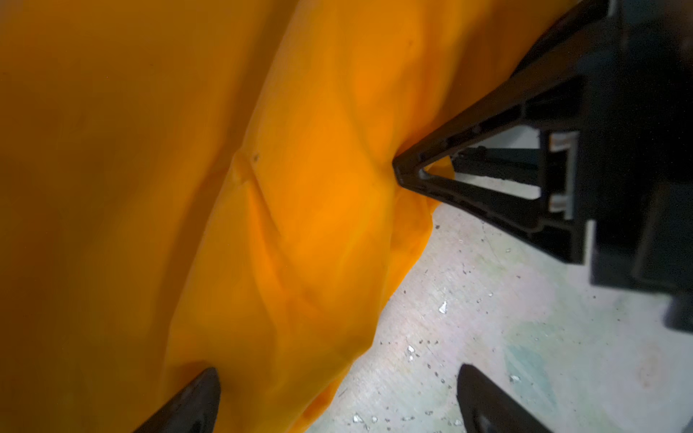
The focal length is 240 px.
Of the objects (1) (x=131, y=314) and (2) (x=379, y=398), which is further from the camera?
(2) (x=379, y=398)

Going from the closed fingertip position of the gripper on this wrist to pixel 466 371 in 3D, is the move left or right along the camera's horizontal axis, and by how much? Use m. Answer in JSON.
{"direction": "right", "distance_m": 0.047}

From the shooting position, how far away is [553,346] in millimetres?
158

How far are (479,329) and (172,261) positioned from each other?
0.18m

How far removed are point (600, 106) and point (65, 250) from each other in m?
0.21

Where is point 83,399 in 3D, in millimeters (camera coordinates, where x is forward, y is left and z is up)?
(116, 123, -74)

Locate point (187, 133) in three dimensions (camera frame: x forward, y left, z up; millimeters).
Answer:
(118, 73, 45)

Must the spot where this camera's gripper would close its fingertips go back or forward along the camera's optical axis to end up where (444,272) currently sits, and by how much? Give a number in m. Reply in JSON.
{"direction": "forward", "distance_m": 0.053}

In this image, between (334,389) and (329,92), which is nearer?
(329,92)

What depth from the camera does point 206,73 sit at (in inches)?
4.64

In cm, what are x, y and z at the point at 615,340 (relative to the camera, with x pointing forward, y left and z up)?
(16.5, -18.9, -6.7)

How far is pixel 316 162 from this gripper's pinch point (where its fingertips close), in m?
0.08

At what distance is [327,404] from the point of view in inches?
4.89

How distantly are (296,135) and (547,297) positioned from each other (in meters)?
0.18

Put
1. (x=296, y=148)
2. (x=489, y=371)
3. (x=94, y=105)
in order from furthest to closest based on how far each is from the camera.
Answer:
(x=489, y=371)
(x=94, y=105)
(x=296, y=148)

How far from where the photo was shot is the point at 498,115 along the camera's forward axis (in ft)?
0.28

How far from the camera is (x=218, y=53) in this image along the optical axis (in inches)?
4.63

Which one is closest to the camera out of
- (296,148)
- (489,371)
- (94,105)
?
(296,148)

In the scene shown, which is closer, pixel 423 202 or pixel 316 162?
pixel 316 162

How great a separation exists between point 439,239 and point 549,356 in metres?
0.10

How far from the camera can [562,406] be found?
0.519ft

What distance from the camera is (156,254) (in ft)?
0.39

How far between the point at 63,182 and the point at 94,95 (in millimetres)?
41

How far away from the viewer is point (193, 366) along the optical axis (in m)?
0.10

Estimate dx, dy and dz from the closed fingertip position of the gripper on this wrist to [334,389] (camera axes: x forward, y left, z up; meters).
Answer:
(0.030, 0.001, -0.024)

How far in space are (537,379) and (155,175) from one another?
0.813 ft

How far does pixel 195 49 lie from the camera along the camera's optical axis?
117 millimetres
